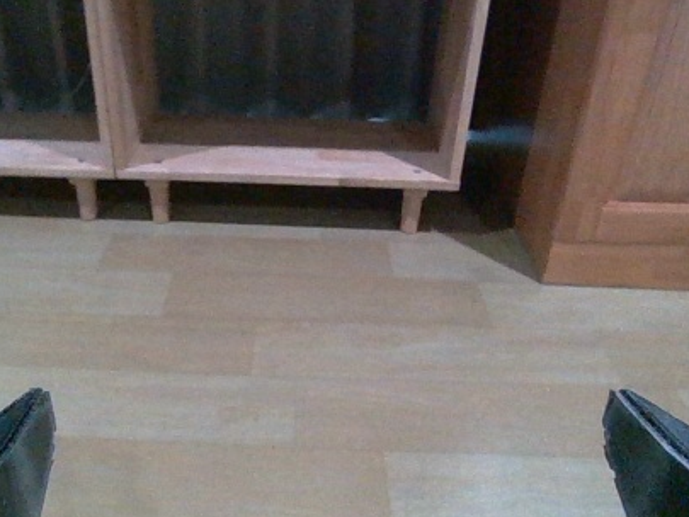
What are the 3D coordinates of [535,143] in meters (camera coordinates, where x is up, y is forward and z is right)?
(0.190, 1.165, 0.313)

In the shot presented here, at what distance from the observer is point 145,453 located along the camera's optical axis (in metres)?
0.763

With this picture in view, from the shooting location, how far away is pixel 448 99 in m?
1.192

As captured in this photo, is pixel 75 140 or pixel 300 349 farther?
pixel 75 140

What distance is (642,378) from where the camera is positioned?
0.952 meters

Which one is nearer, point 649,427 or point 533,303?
point 649,427

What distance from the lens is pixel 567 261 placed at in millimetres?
1147

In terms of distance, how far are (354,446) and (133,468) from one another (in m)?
0.257

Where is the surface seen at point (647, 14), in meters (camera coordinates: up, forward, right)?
(0.324, 0.945, 0.399)

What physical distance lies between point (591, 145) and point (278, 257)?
0.505m

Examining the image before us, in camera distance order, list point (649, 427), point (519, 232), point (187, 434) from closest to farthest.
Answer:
point (649, 427) → point (187, 434) → point (519, 232)

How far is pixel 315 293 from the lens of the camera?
3.443ft

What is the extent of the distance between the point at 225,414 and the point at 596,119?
0.667 meters

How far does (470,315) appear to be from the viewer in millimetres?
1031

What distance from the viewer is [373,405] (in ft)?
2.837

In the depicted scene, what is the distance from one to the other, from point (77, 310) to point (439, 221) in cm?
65.7

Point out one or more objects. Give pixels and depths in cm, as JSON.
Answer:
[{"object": "floor", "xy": [286, 359], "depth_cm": 92.0}]

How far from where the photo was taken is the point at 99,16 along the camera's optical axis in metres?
1.029
